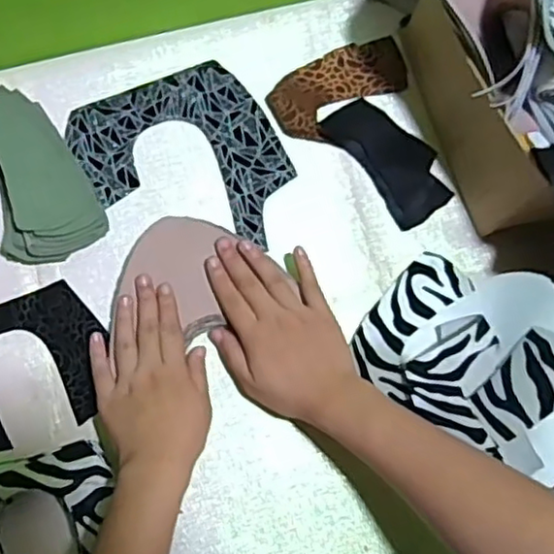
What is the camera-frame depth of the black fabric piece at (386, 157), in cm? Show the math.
Opposite edges: (345, 104), (436, 211)
Physical size across the line of sight ≈ 12.0 cm
Size in the image = sqrt((436 - 345)^2 + (211 - 104)^2) = 140 px
Focal length ≈ 660 px
Distance from the camera = focal length * physical size / size in the image = 660 * 12.0 / 140 = 56.6 cm
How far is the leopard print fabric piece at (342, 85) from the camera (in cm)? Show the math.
Opposite edges: (278, 125), (399, 50)
Physical size across the line of sight ≈ 12.4 cm
Size in the image = sqrt((399 - 278)^2 + (125 - 50)^2) = 142 px
Distance from the camera = focal length * physical size / size in the image = 660 * 12.4 / 142 = 57.6 cm
